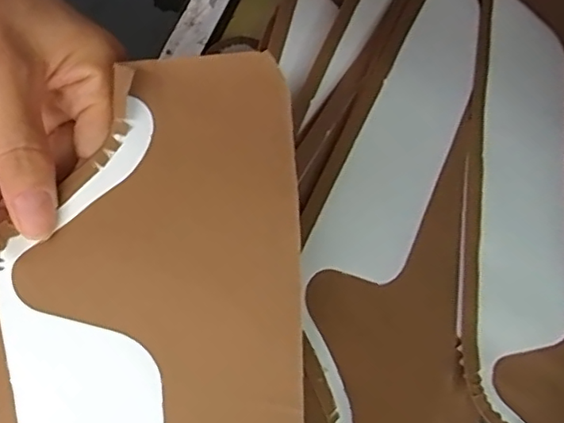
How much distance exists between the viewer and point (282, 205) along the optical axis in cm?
21.4

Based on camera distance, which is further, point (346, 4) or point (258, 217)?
point (346, 4)

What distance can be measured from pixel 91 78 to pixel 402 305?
0.20 meters

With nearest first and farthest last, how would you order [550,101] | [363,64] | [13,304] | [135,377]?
1. [13,304]
2. [135,377]
3. [363,64]
4. [550,101]

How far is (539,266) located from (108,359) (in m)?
0.27

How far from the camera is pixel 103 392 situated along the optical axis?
225 millimetres

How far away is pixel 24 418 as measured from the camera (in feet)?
0.73

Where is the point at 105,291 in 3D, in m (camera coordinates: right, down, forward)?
(-0.068, 0.031, 0.211)

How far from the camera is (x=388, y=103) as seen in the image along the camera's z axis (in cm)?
34.3

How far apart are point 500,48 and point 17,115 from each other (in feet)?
1.08

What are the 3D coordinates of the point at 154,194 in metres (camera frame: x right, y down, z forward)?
(-0.048, -0.006, 0.208)

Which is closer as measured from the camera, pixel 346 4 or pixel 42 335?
pixel 42 335

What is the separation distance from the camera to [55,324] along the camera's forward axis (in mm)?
209

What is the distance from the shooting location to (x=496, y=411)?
33.4 centimetres

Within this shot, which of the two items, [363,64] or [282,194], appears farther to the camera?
[363,64]

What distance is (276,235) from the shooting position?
0.703 feet

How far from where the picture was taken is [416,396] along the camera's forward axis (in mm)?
318

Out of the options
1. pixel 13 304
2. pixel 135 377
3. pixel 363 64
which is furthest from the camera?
pixel 363 64

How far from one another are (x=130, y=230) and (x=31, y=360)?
0.07 m

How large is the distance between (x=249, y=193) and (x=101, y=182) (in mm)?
55

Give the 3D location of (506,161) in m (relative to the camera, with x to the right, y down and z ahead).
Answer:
(0.137, -0.032, 0.395)

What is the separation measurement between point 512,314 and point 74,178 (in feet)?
0.87

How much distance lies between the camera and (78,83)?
20.2 centimetres
